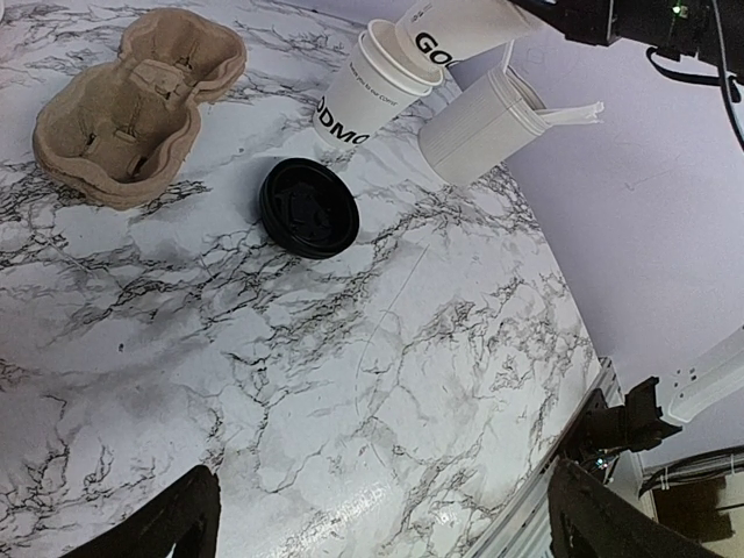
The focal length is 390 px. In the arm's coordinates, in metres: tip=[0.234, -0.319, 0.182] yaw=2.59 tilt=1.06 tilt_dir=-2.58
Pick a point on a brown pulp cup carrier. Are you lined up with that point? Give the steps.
Brown pulp cup carrier: pixel (114, 136)
Spot straight below the gripper: (215, 471)
Gap right in the image ~ -0.126 m
Gap up in the image ~ 0.212 m
Image right, in the arm's axes = (cos(yaw), sin(yaw)) = (cos(2.59), sin(2.59)) = (-0.852, 0.524)
Image up, in the arm's axes = (-sin(yaw), cos(yaw)) = (-0.524, -0.852)
Move = gap right * image right + gap up * image up = -0.126 * (-0.852, 0.524) + 0.212 * (-0.524, -0.852) = (-0.004, -0.247) m
New position = tip + move = (0.234, -0.319) + (-0.004, -0.247) = (0.230, -0.566) m
Distance to move = sqrt((-0.004)**2 + (-0.247)**2) = 0.247 m
Lined up (within 0.02 m)? 0.247 >= 0.02, so no
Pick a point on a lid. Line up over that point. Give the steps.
Lid: pixel (308, 206)
Spot straight below the gripper: (215, 471)
Gap right in the image ~ 0.050 m
Gap up in the image ~ 0.221 m
Image right, in the arm's axes = (cos(yaw), sin(yaw)) = (cos(2.59), sin(2.59)) = (-0.852, 0.524)
Image up, in the arm's axes = (-sin(yaw), cos(yaw)) = (-0.524, -0.852)
Move = gap right * image right + gap up * image up = 0.050 * (-0.852, 0.524) + 0.221 * (-0.524, -0.852) = (-0.158, -0.162) m
New position = tip + move = (0.234, -0.319) + (-0.158, -0.162) = (0.076, -0.481) m
Distance to move = sqrt((-0.158)**2 + (-0.162)**2) = 0.226 m
Lined up before the move (within 0.02 m)? 0.226 >= 0.02, so no
